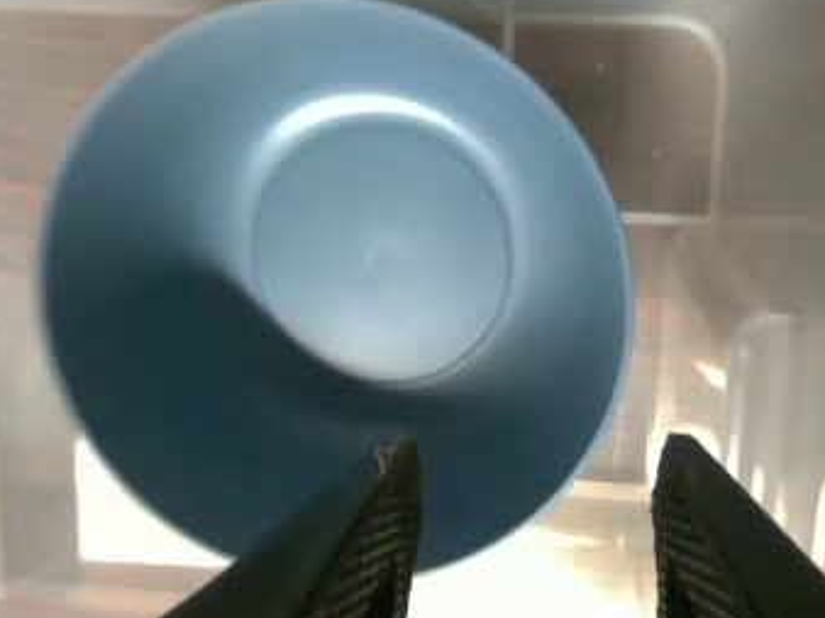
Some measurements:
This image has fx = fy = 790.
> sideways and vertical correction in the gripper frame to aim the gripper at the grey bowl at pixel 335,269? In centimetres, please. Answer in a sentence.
The sideways and vertical offset from the gripper's axis to the grey bowl at pixel 335,269 is 7.1 cm left and 6.9 cm down.
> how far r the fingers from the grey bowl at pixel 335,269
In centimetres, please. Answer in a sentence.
The grey bowl at pixel 335,269 is located 20.5 cm from the end effector's fingertips.
